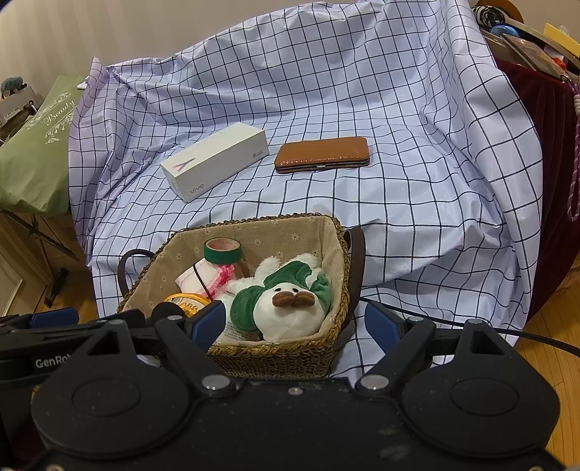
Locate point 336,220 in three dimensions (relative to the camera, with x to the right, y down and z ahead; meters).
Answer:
(0.045, -0.023, 0.312)

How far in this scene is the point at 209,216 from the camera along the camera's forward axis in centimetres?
37.0

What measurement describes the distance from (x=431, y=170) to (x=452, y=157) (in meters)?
0.063

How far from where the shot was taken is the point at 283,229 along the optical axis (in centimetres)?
33.9

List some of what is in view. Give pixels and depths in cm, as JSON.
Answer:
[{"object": "plush", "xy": [286, 304], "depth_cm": 19.7}]

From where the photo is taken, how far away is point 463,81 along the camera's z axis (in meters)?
0.270

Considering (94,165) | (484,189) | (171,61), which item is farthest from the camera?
(171,61)

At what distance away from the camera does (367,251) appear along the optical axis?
32.4 cm

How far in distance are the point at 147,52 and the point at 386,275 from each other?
0.801 metres

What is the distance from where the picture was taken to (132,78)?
1.784 ft

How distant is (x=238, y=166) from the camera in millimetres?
456

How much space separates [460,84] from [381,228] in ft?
0.788

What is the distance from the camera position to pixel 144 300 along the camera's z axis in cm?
27.5

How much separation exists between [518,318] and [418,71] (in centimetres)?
52.6

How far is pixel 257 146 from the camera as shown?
18.17 inches

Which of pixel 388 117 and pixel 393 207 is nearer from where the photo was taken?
pixel 393 207

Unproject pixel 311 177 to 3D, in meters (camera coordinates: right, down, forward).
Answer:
(0.021, -0.089, 0.383)

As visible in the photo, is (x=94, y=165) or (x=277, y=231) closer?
(x=277, y=231)
